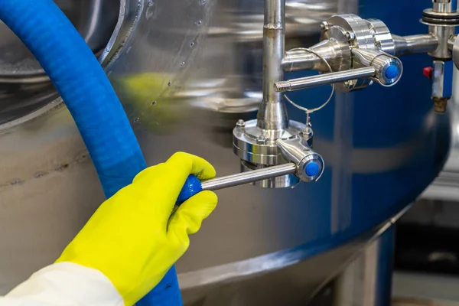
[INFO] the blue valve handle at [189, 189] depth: 117 cm
